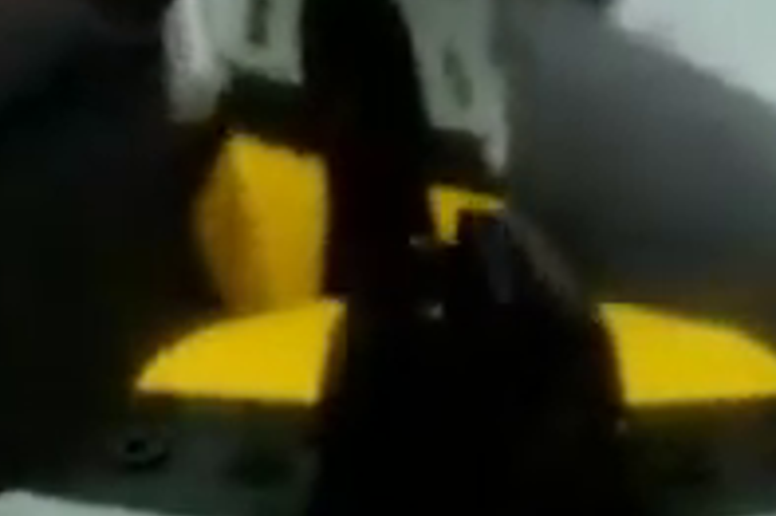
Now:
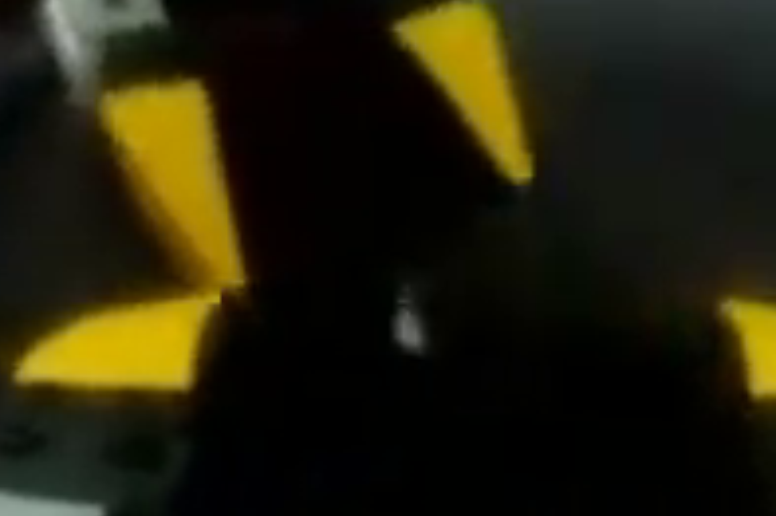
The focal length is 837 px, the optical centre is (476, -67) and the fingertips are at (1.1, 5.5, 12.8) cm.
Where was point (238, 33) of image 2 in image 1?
[342, 119]
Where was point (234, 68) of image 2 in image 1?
[333, 153]
